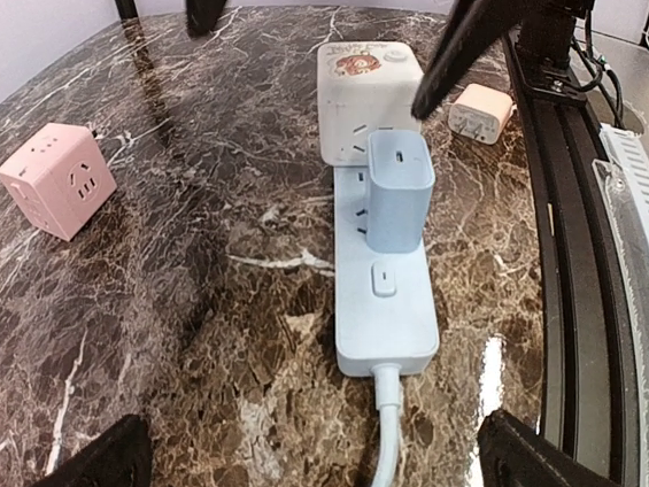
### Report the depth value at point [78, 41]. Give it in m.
~0.591m

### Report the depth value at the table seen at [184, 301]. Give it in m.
~0.207m

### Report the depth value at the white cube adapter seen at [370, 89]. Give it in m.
~0.185m

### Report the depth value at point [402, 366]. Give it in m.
~0.159m

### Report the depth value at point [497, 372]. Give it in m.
~0.171m

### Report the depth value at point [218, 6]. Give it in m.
~0.109m

